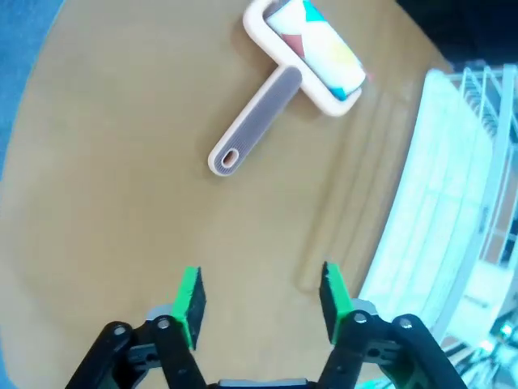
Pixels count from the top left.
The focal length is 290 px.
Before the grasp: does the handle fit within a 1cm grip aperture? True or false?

False

